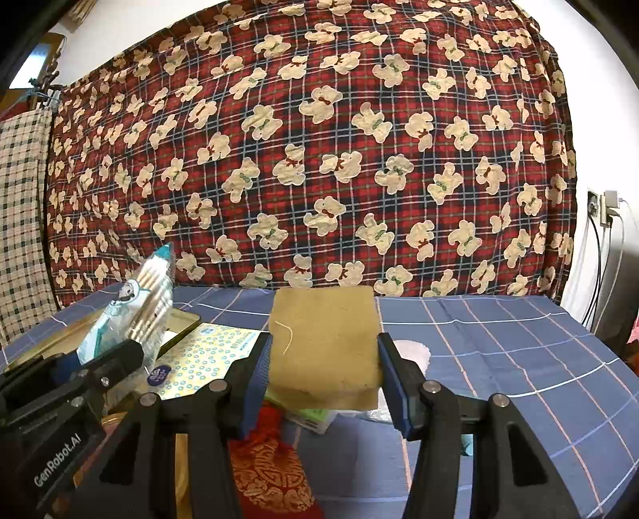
Could you estimate how far the spot at (x=513, y=352) is from the camera?
=> Around 25.8 cm.
Estimate the distance from the camera to the spot at (x=238, y=146).
=> Around 38.6 cm.
Need the farther of the spot at (x=303, y=388) and the spot at (x=272, y=445) from the camera.
=> The spot at (x=272, y=445).
So how far away from us is the spot at (x=439, y=400) in this picture?
=> Around 6.6 cm.
Between the spot at (x=213, y=250) and the spot at (x=307, y=485), what's closest to the camera?
=> The spot at (x=307, y=485).
What's the length of the vector from the spot at (x=213, y=250) to the spot at (x=439, y=400)?
=> Around 48.4 cm.
